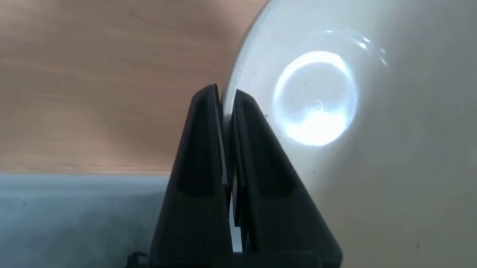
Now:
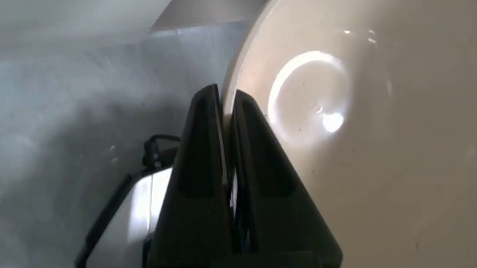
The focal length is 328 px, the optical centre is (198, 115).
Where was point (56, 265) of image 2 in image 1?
out of view
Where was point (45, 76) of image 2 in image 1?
[65, 199]
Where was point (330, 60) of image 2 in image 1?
moved
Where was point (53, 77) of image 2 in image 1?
[71, 201]
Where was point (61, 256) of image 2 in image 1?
out of view
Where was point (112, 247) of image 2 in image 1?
out of view
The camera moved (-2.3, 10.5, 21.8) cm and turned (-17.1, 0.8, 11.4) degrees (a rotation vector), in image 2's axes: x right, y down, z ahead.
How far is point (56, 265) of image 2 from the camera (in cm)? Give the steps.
Same point in image 1: out of view, so can't triangulate
Depth by eye ≈ 66.0 cm
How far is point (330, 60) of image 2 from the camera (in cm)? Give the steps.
Same point in image 1: it moved, so can't triangulate
Depth by eye ≈ 16.7 cm
